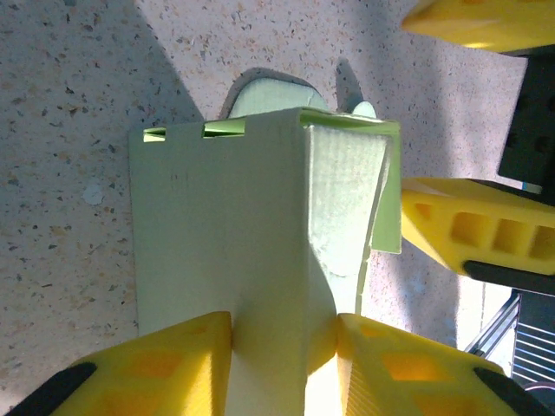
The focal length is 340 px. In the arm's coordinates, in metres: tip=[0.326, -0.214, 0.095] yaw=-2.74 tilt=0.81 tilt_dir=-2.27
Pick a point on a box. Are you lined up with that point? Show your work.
Box: pixel (221, 234)
Where the gripper would land if lowered straight down: (282, 331)
Gap right in the image ~ -0.010 m
Gap up in the image ~ 0.027 m
Image right, in the arm's axes = (cos(yaw), sin(yaw)) = (cos(-2.74), sin(-2.74)) = (-0.920, -0.391)
Image up, in the arm's axes = (-sin(yaw), cos(yaw)) = (0.391, -0.920)
Move = gap right * image right + gap up * image up = -0.010 * (-0.920, -0.391) + 0.027 * (0.391, -0.920) = (0.020, -0.021) m
Goal = tip + move = (0.326, -0.214) + (0.020, -0.021) = (0.346, -0.235) m
Length of the move = sqrt(0.020**2 + (-0.021)**2) = 0.029 m
Lined up (within 0.02 m)? 0.029 >= 0.02, so no
